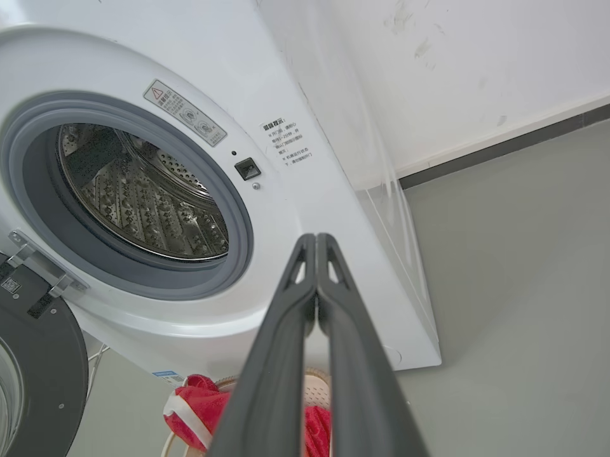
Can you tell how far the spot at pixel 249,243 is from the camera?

43.0 centimetres.

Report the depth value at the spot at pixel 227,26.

24.6 centimetres.

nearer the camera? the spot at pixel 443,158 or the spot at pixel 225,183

The spot at pixel 225,183.

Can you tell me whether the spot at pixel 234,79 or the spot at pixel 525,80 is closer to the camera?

The spot at pixel 234,79.

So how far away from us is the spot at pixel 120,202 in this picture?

66.8 centimetres.

